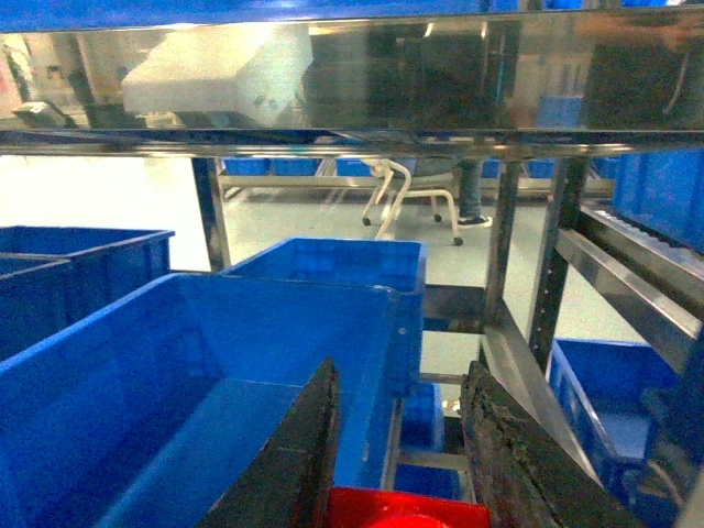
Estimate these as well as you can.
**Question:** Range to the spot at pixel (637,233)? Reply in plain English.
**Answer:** Measured from the camera, the spot at pixel (637,233) is 0.706 m away.

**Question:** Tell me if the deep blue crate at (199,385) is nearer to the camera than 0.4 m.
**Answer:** no

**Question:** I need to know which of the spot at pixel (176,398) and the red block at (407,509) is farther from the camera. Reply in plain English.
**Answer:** Of the spot at pixel (176,398) and the red block at (407,509), the more distant from the viewpoint is the spot at pixel (176,398).

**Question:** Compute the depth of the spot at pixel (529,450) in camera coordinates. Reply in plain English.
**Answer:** The range from the camera to the spot at pixel (529,450) is 0.072 m.

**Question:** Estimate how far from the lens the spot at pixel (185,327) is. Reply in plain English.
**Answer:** From the viewpoint of this photo, the spot at pixel (185,327) is 0.627 m away.

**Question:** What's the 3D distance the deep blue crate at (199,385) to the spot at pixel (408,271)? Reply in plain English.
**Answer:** The deep blue crate at (199,385) and the spot at pixel (408,271) sit about 0.533 m from each other.

